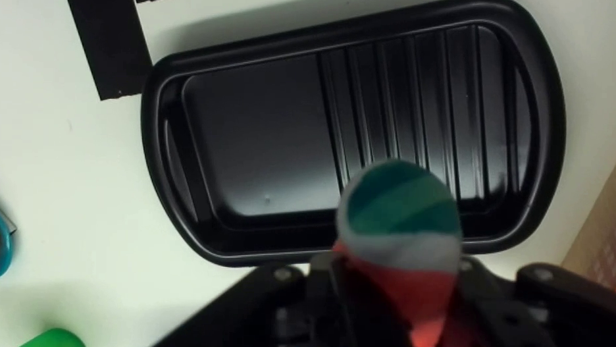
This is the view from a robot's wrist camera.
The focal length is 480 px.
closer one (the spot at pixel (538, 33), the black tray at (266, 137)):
spot at pixel (538, 33)
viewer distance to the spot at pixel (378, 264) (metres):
0.115
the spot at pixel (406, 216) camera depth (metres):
0.117
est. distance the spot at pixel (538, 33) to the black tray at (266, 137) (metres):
0.174
